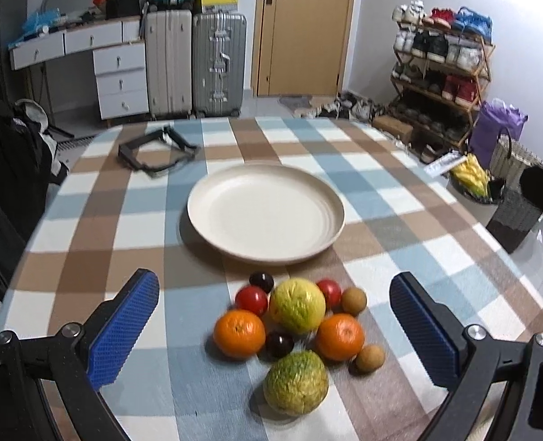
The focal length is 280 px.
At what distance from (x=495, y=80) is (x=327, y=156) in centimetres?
151.9

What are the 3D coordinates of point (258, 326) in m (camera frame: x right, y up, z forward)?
(-0.010, -0.086, 0.211)

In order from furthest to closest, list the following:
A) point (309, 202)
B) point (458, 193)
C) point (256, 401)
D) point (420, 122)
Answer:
point (420, 122) → point (458, 193) → point (309, 202) → point (256, 401)

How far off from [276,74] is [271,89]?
14.7cm

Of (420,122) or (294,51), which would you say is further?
(294,51)

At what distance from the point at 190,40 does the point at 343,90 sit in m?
1.71

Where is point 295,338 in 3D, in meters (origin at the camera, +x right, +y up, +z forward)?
(0.021, -0.108, 0.236)

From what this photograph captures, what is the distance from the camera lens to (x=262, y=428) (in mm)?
169

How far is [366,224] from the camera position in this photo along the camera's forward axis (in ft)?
1.21

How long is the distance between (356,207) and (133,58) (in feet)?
5.48

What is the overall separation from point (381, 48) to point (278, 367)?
2.55 m

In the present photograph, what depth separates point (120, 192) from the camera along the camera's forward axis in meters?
0.38

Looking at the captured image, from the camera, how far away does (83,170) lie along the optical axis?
1.346 ft

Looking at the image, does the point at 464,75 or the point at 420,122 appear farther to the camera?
the point at 420,122

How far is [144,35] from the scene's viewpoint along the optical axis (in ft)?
4.21

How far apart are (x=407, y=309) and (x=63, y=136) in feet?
7.18

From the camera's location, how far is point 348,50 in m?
2.26

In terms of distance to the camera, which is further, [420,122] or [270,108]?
[270,108]

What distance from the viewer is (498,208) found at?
2.698 ft

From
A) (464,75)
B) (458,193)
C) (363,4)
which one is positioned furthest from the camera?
(363,4)

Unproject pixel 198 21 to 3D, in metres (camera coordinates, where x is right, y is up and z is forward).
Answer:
(-0.463, 1.214, 1.337)

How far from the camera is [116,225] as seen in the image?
32.2 cm

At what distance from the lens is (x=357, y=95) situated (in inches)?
94.79
